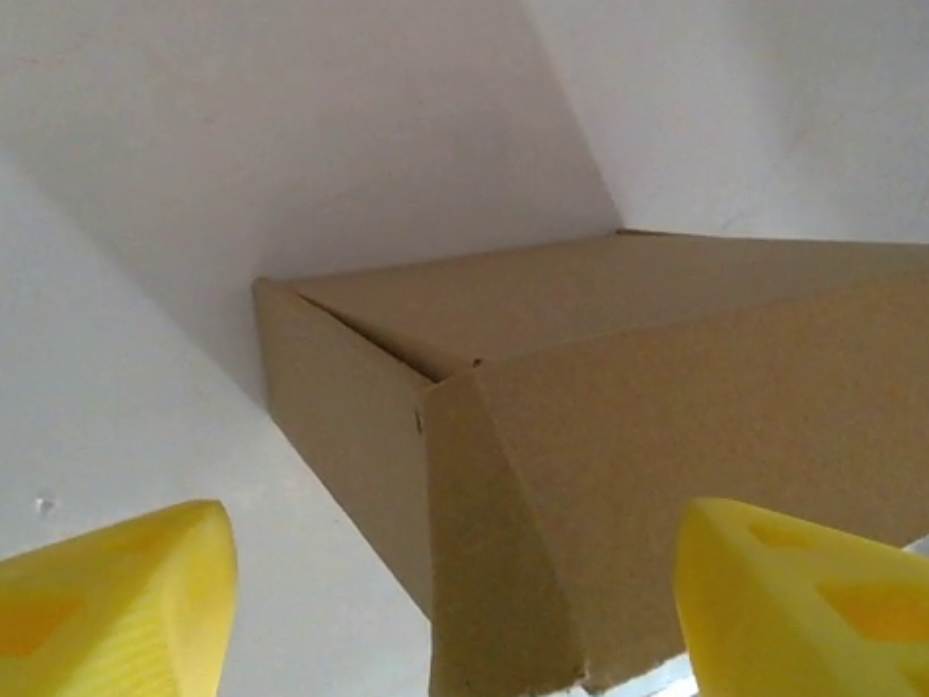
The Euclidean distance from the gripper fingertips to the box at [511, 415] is 3.0 cm.
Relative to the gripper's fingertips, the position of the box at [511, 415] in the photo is higher.
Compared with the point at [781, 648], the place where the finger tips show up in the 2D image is higher.
